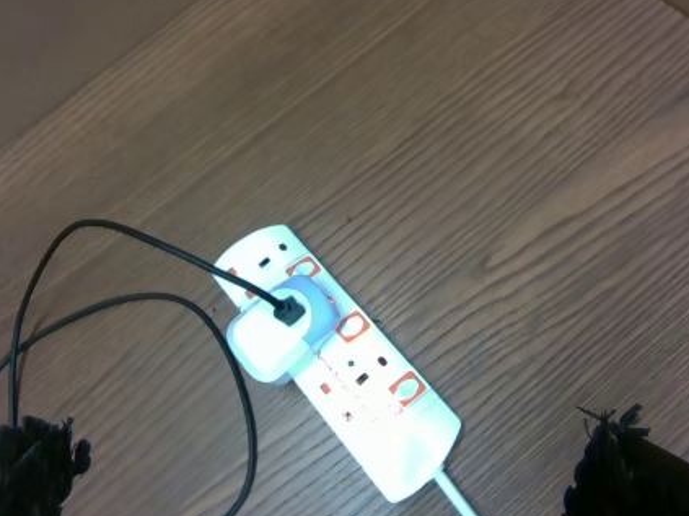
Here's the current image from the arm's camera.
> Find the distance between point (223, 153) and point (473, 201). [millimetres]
210mm
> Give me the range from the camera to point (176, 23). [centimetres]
50.4cm
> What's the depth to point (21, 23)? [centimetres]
42.5cm
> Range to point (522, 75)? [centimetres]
42.3cm
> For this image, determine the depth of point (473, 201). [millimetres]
396mm
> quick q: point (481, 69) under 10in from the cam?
No
